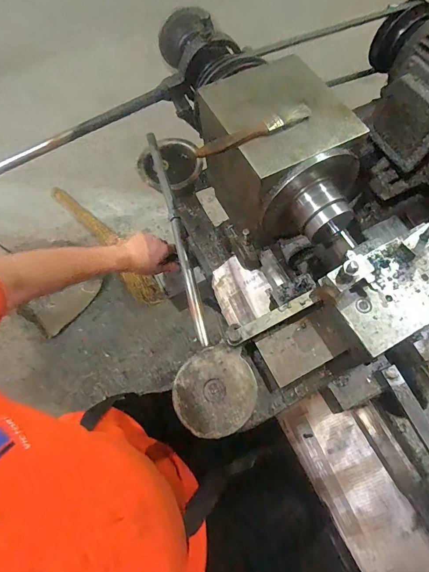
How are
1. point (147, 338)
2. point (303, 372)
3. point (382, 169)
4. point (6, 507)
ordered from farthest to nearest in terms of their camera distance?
point (147, 338)
point (382, 169)
point (303, 372)
point (6, 507)

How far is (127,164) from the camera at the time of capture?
1.748 metres

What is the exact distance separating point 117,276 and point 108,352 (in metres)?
0.328

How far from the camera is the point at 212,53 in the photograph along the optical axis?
0.520 m

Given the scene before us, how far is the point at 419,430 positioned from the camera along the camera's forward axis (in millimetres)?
403

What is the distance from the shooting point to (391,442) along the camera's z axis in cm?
41.7

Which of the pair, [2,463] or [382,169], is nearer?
[2,463]

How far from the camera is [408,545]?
45.5 cm

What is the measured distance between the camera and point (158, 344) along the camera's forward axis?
1.387 m

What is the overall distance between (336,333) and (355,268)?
111mm

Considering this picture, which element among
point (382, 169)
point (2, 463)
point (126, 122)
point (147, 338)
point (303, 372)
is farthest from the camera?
point (126, 122)

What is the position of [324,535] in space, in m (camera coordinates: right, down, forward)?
(0.171, 0.383, 0.541)

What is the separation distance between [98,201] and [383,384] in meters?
1.538

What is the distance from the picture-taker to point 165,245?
665 mm

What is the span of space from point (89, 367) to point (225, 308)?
903 mm

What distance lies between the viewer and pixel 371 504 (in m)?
0.485

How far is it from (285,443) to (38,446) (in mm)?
466

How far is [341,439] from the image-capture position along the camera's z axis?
0.516 metres

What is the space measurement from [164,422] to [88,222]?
1.232m

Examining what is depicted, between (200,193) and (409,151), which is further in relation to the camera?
(200,193)

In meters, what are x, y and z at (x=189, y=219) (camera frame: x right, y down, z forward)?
(-0.053, -0.148, 0.734)

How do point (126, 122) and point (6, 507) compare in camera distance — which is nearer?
point (6, 507)

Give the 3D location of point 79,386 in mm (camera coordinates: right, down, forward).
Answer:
(-501, 367, 1334)
